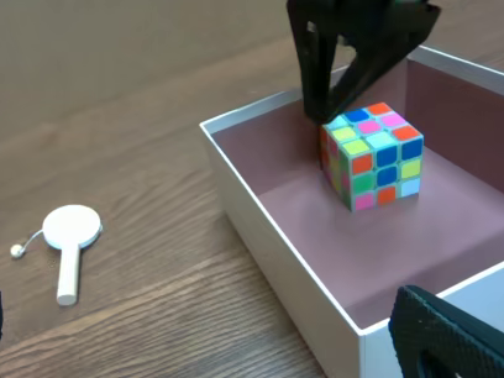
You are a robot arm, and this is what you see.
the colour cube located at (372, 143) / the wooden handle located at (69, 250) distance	10 inches
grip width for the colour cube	3 inches
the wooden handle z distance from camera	13 inches
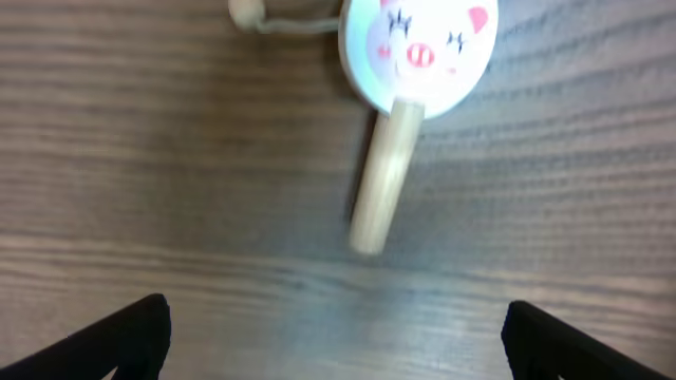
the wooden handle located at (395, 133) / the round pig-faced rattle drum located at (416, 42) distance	1 inch
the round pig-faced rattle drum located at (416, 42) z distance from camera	4 inches
